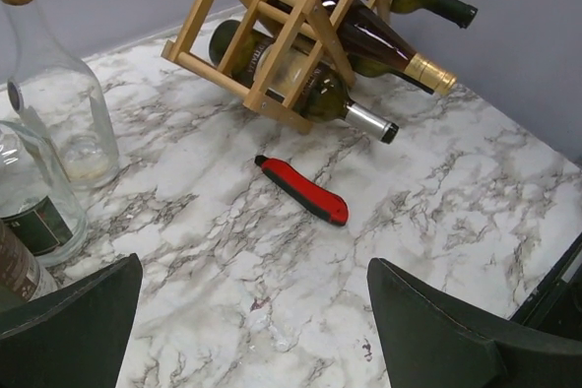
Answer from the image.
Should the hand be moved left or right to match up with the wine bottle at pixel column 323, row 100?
Right.
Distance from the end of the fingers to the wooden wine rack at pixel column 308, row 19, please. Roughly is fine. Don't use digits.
Thirty-two centimetres.
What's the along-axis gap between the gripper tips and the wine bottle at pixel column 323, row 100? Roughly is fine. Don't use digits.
Thirty-seven centimetres.
